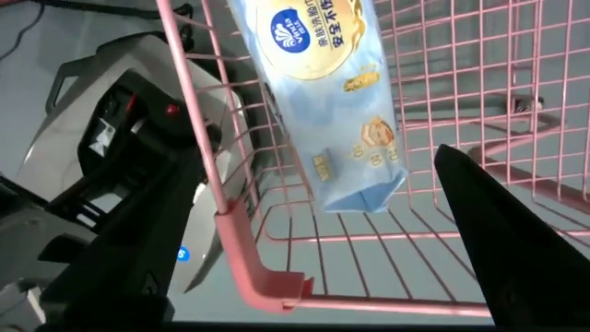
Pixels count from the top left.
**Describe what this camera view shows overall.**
A pale blue soft pack with a round printed emblem is seen over a pink wire basket or cart, between the dark fingers of a gripper. A grey floor is visible through the wire mesh. On the left there is a grey and black piece of equipment with cables near it.

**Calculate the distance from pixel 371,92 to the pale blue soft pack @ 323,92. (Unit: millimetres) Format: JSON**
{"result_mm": 29}

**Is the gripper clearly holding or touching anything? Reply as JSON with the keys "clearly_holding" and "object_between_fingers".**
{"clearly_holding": false, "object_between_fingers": "pale blue soft pack"}

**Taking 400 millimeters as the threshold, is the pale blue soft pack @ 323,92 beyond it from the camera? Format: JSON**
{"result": false}

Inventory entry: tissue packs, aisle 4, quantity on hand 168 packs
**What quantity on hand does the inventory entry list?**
168 packs

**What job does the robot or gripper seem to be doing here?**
It seems to be moving a soft pack into or out of a wire basket.

